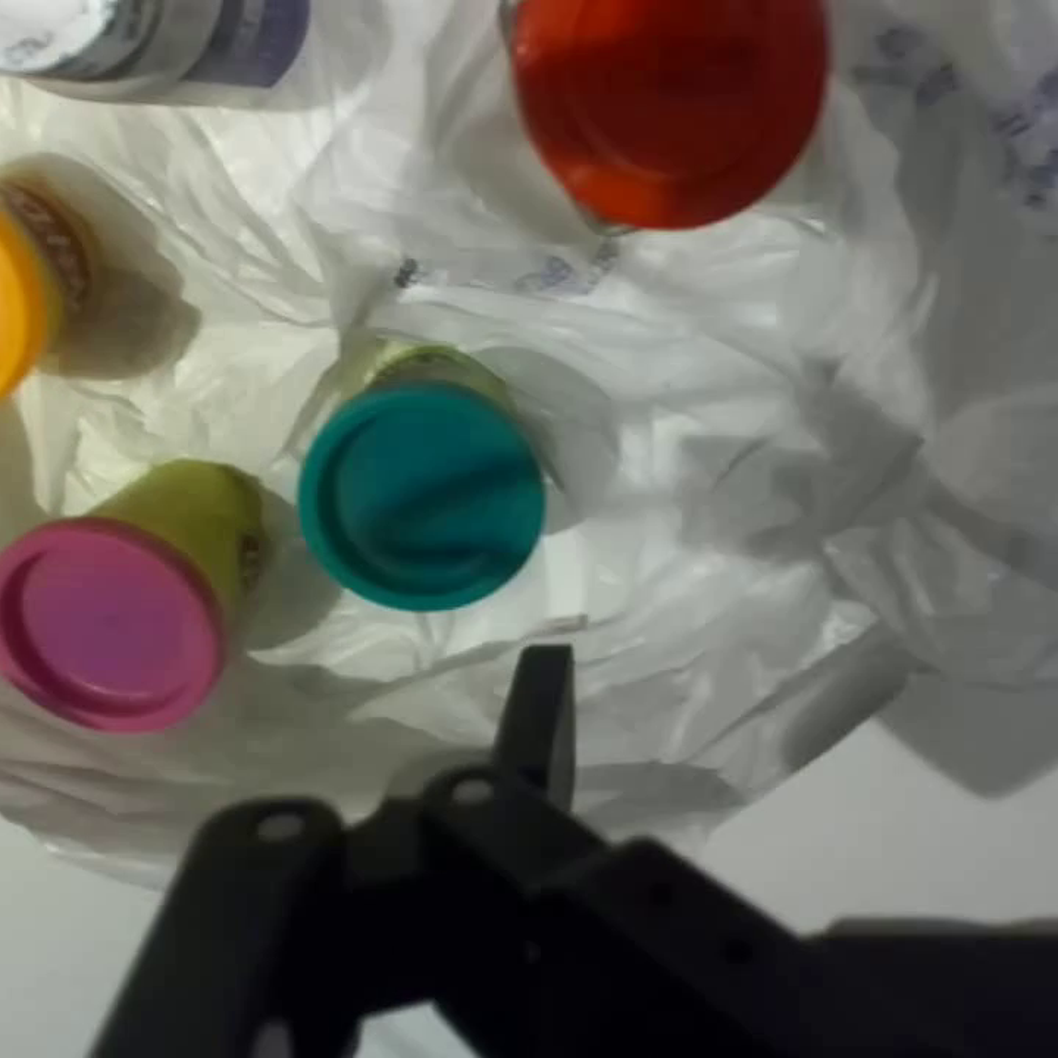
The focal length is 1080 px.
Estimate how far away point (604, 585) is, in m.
0.288
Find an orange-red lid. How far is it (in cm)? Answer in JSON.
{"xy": [667, 85], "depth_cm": 14.9}
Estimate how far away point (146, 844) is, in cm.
23.2
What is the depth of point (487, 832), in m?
0.108
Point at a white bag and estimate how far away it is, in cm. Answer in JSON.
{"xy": [805, 372], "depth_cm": 27.0}
